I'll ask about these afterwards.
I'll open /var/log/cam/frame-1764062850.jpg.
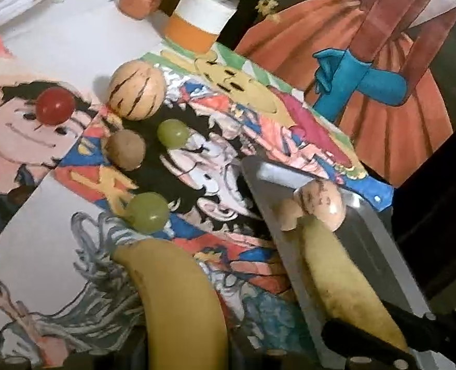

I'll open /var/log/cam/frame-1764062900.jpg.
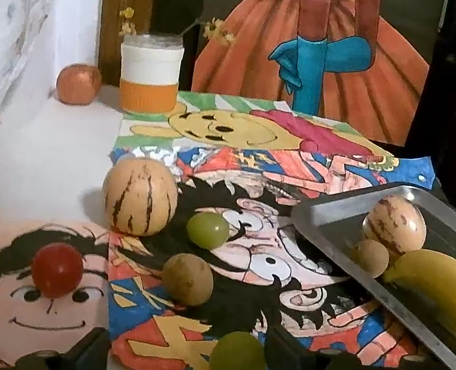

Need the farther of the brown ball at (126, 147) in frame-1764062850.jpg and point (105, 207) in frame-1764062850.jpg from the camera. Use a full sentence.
Of the brown ball at (126, 147) in frame-1764062850.jpg and point (105, 207) in frame-1764062850.jpg, the one with the larger depth is the brown ball at (126, 147) in frame-1764062850.jpg.
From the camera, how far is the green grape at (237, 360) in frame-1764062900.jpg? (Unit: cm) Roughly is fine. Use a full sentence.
From where the picture was taken, the green grape at (237, 360) in frame-1764062900.jpg is about 15 cm away.
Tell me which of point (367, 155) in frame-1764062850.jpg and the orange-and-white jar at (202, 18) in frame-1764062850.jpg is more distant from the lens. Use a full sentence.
Seen from the camera, of point (367, 155) in frame-1764062850.jpg and the orange-and-white jar at (202, 18) in frame-1764062850.jpg the further one is point (367, 155) in frame-1764062850.jpg.
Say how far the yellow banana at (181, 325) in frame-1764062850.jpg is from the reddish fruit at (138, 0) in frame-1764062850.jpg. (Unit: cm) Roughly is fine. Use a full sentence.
The direct distance between the yellow banana at (181, 325) in frame-1764062850.jpg and the reddish fruit at (138, 0) in frame-1764062850.jpg works out to 55 cm.
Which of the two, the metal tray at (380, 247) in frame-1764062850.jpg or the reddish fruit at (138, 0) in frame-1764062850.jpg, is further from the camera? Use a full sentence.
Of the pair the metal tray at (380, 247) in frame-1764062850.jpg and the reddish fruit at (138, 0) in frame-1764062850.jpg, the one farther out is the reddish fruit.
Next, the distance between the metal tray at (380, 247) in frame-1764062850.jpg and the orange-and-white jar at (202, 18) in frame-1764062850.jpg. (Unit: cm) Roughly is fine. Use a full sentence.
The direct distance between the metal tray at (380, 247) in frame-1764062850.jpg and the orange-and-white jar at (202, 18) in frame-1764062850.jpg works out to 40 cm.
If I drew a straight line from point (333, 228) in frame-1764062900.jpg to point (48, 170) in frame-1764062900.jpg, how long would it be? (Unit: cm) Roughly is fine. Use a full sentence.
Taking depth into account, point (333, 228) in frame-1764062900.jpg and point (48, 170) in frame-1764062900.jpg are 25 cm apart.
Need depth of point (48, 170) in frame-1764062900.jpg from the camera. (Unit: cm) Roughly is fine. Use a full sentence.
From the lens, point (48, 170) in frame-1764062900.jpg is about 32 cm away.
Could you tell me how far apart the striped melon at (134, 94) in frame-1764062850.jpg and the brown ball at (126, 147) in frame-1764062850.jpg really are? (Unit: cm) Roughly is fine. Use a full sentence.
In the real scene, the striped melon at (134, 94) in frame-1764062850.jpg and the brown ball at (126, 147) in frame-1764062850.jpg are separated by 7 cm, point to point.
